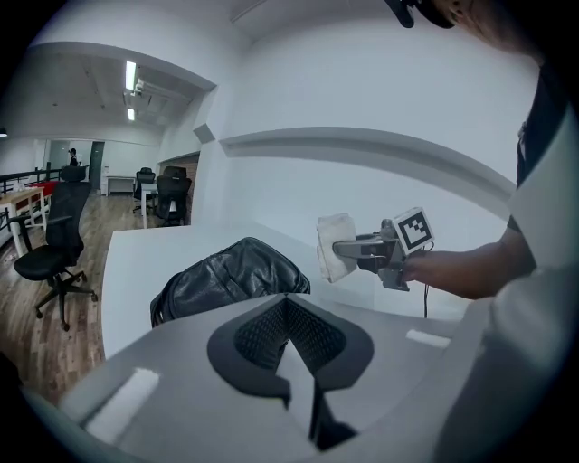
Q: Is the camera more than 100mm away from the point at (325, 227)?
A: yep
Q: Give an estimate of the distance between the point at (325, 227) and the point at (291, 232).
A: About 728mm apart.
Q: Which has the larger distance to the camera, the point at (291, 232) or the point at (268, 256)?
A: The point at (291, 232) lies farther out.
